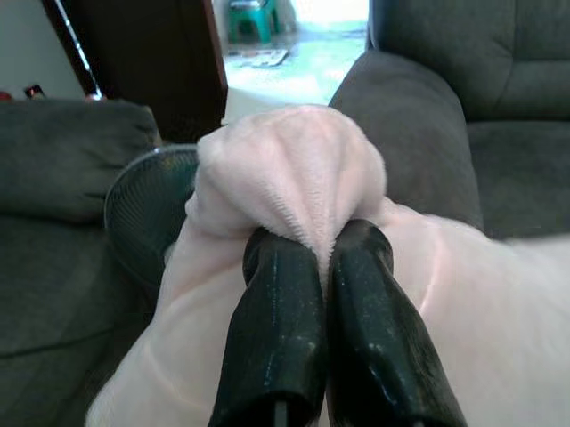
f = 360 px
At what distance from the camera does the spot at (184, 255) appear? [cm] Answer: That's 13.3 cm.
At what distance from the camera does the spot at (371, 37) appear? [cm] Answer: That's 89.8 cm.
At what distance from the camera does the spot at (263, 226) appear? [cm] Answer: That's 8.7 cm.
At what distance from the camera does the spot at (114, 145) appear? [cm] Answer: That's 66.8 cm.
